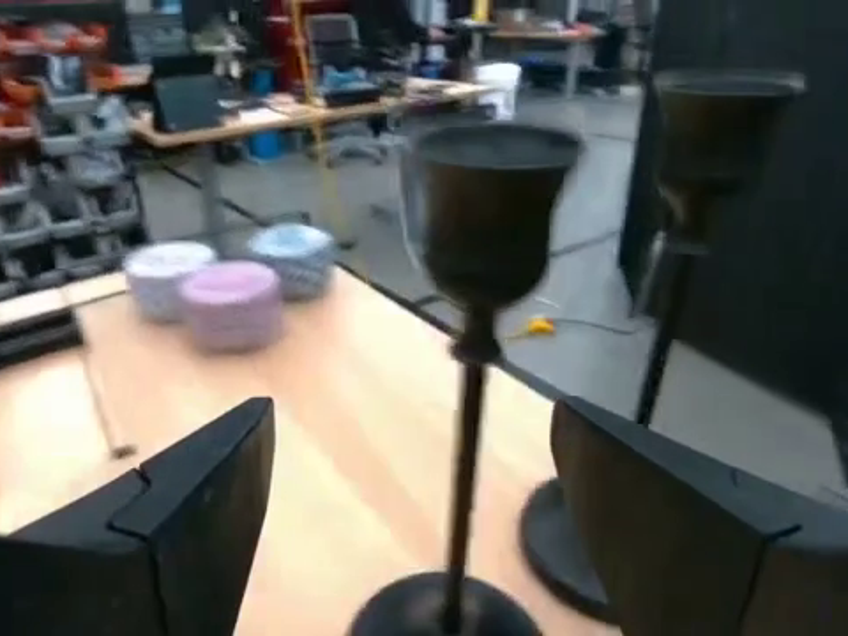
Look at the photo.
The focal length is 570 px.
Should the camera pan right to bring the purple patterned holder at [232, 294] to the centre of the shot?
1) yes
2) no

2) no

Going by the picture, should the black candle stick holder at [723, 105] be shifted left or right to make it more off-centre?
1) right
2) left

1) right

